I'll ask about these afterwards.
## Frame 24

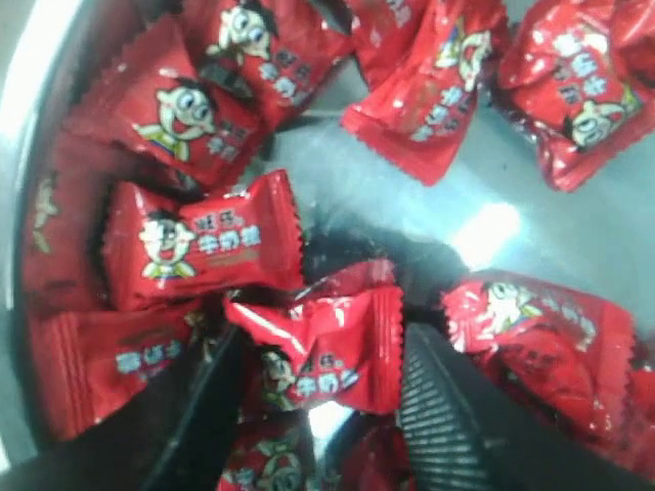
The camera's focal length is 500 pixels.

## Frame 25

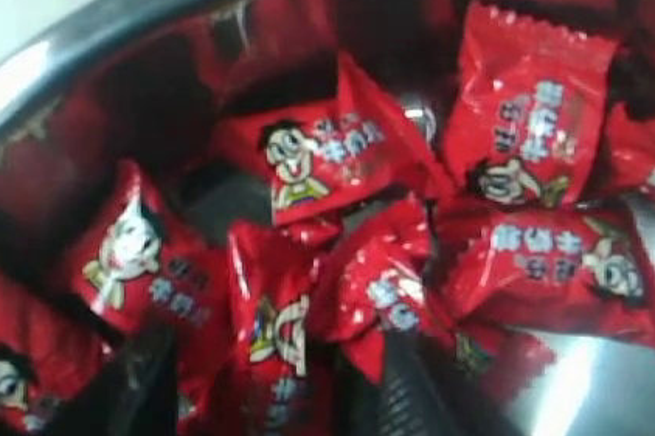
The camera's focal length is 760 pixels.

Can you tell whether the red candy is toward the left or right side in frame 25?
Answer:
right
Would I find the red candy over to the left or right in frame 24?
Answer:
left
